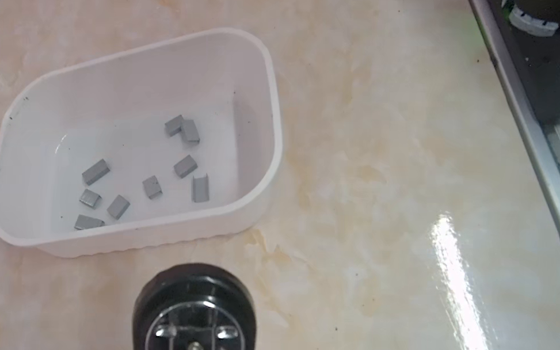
the white rectangular plastic tub seen at 270,87 distance from point 507,202 ... 189 mm
farther of point 334,315 and point 439,27 ... Point 439,27
Euclidean distance point 246,13 to point 334,315 ... 308 mm
further back: point 246,13 or the white rectangular plastic tub seen at 270,87 ... Point 246,13
straight-line distance point 439,27 to point 122,243 ... 332 mm
